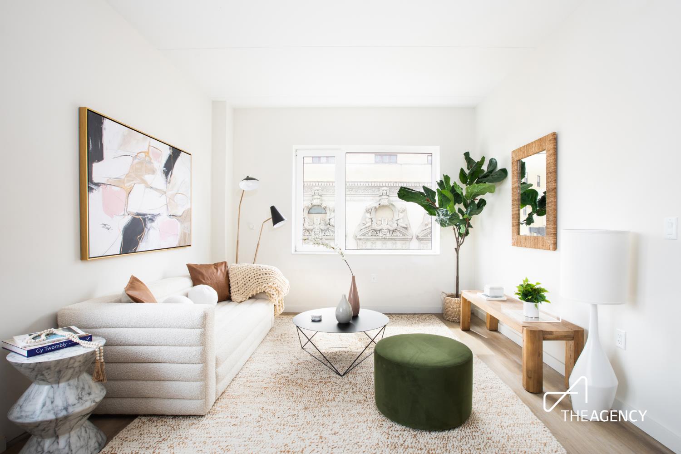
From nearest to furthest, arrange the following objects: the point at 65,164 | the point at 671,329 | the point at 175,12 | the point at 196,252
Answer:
the point at 671,329, the point at 65,164, the point at 175,12, the point at 196,252

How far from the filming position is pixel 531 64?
304 centimetres

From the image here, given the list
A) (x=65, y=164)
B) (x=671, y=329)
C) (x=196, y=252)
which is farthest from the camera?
(x=196, y=252)

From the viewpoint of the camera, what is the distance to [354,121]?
14.4 ft

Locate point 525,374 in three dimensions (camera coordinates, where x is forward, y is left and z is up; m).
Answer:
(2.31, -1.25, -1.00)

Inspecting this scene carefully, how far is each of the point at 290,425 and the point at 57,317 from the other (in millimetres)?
1488

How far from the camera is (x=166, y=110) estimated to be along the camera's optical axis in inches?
125

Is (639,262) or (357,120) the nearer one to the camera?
(639,262)

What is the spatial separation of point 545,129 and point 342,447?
2.78 m

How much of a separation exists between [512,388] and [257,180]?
123 inches

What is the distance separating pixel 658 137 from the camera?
1.80 meters

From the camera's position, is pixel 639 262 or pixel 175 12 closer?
pixel 639 262

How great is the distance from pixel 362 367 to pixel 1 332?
7.16 ft

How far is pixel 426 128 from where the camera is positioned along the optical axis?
439 cm

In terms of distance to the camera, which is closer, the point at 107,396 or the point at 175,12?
the point at 107,396

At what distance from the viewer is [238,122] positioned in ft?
14.5

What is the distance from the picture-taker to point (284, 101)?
13.7 feet

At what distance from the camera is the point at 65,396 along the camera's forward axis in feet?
5.17

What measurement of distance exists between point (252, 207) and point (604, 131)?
11.8 feet

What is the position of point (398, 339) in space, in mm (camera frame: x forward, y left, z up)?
(2207, -376, -727)

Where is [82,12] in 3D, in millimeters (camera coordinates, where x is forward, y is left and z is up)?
(2195, 1652, 1372)

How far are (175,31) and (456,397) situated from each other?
3278 mm

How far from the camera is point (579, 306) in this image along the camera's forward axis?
2402 millimetres
